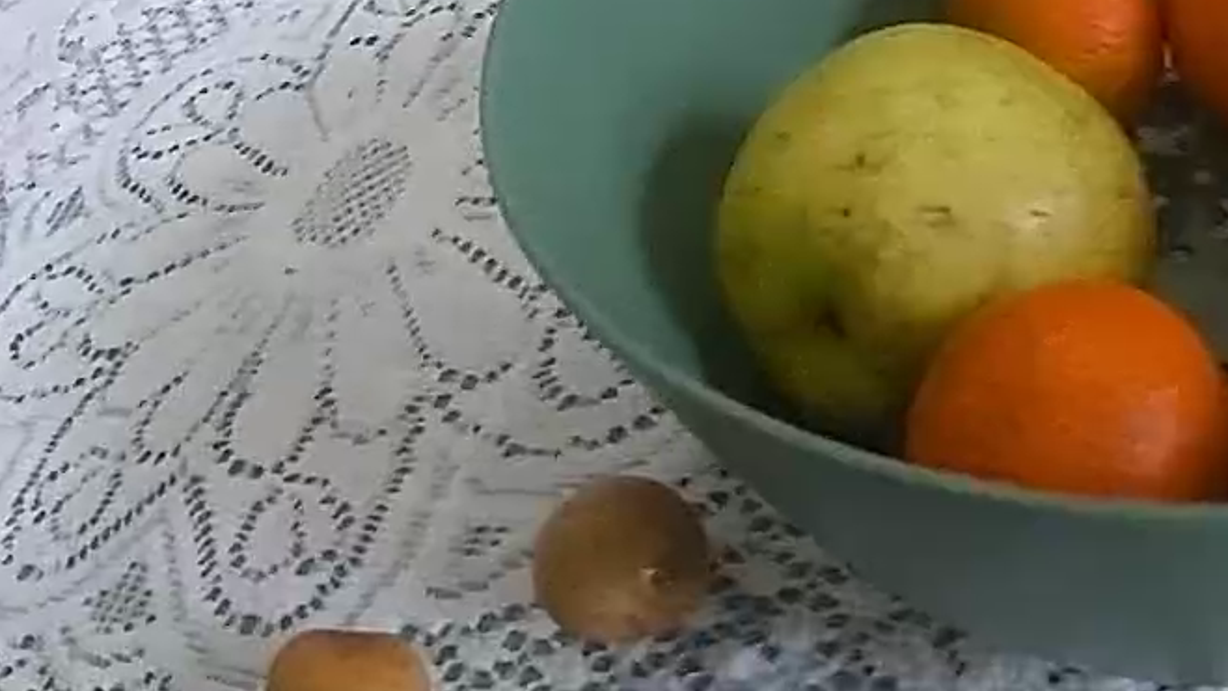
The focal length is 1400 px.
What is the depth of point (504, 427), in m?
0.263
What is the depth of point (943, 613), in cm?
16.3
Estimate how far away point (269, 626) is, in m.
0.255
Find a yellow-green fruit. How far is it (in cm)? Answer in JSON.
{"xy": [932, 174], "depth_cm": 17.7}
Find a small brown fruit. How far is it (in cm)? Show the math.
Location: (621, 561)
Opposite edges: (533, 559), (712, 559)
Apparent size = 712 - 533 = 179 px
Real size ≈ 2.7 cm
Depth = focal length · real size / apparent size = 1400 · 2.7 / 179 = 21.1 cm
